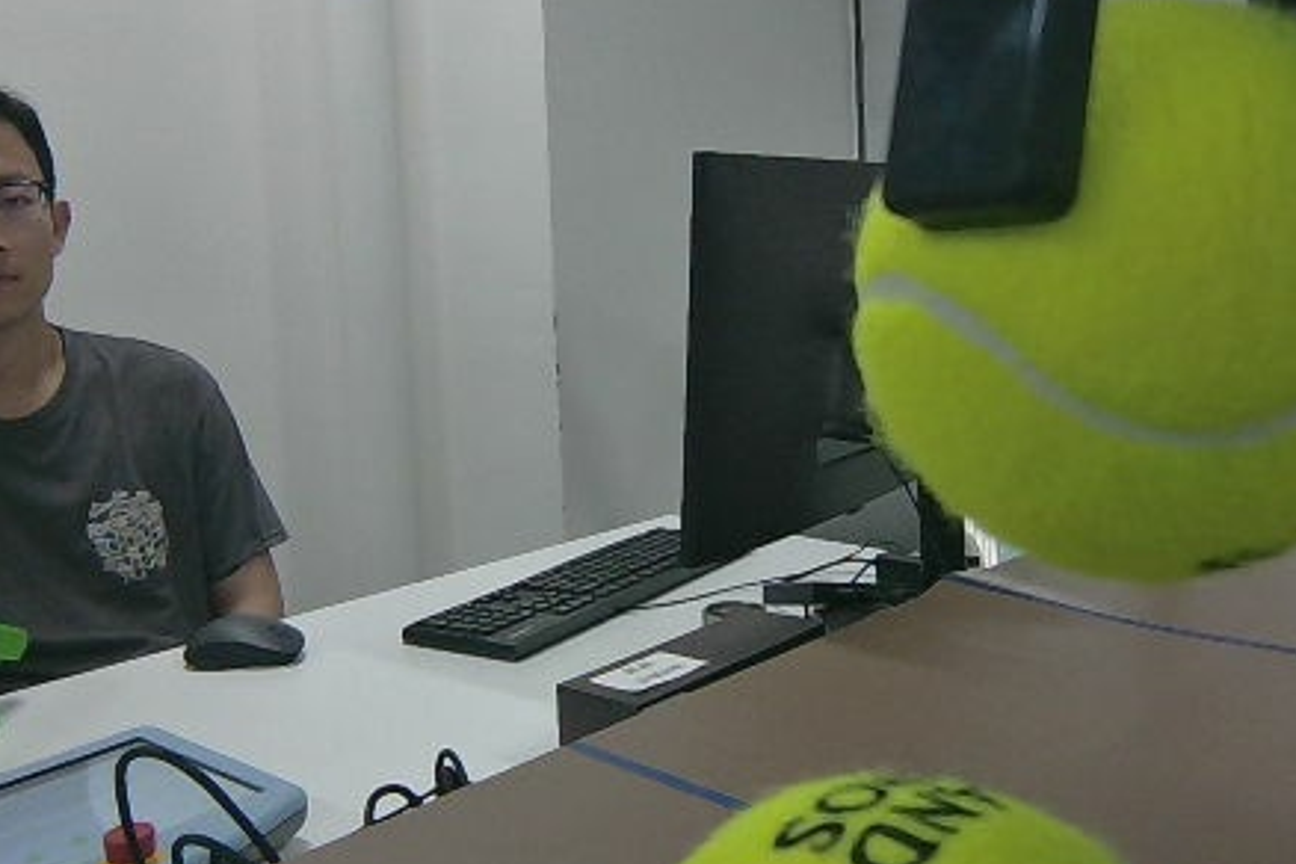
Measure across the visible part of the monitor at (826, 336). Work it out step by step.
Actual size ≈ 31.4 cm
Edge pixels: (821, 521), (832, 161)
Size in the image = √((832 − 821)² + (521 − 161)²) = 360 px
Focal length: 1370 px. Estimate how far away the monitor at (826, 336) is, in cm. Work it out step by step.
Distance from the camera = focal length × actual size ÷ size in the image = 1370 × 31.4 ÷ 360 = 119.5 cm
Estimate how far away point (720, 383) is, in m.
1.054
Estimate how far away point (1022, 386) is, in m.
0.165
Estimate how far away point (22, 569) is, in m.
1.418
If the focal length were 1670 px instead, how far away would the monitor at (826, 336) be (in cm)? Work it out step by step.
Distance from the camera = focal length × actual size ÷ size in the image = 1670 × 31.4 ÷ 360 = 145.7 cm
